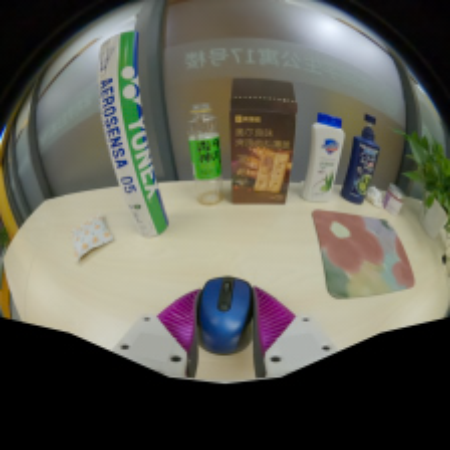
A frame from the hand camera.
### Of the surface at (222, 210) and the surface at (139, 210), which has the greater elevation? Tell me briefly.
It's the surface at (139, 210).

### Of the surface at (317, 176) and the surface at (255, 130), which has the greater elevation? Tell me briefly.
It's the surface at (255, 130).

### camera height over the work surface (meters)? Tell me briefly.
It's 0.216 meters up.

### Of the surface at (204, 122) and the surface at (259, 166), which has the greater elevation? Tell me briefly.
The surface at (204, 122) is higher.

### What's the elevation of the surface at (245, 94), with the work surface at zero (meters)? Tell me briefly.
Its height is 0.224 meters.

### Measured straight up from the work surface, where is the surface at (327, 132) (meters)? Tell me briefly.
Its height is 0.166 meters.

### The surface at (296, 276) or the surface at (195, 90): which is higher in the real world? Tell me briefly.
It's the surface at (195, 90).

